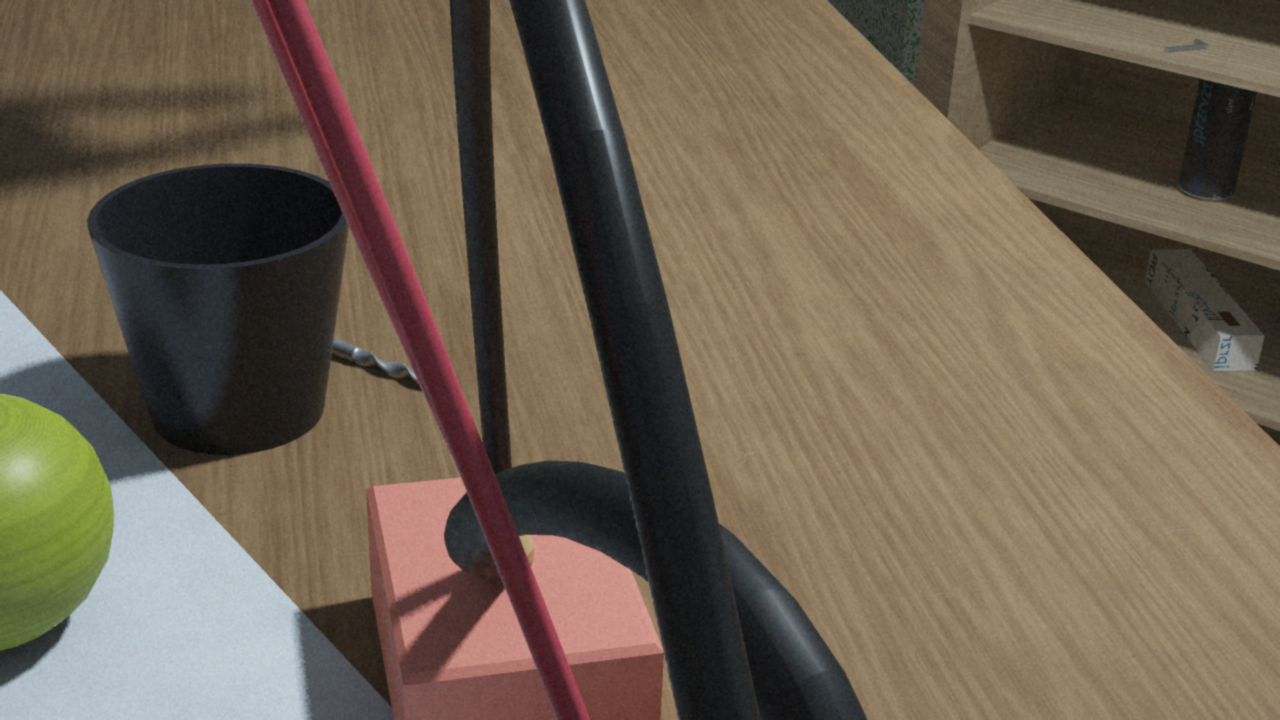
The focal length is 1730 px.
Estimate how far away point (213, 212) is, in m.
0.624
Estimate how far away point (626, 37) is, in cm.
100.7
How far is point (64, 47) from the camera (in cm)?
95.8
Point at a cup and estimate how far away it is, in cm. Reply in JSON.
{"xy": [231, 321], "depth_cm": 56.2}
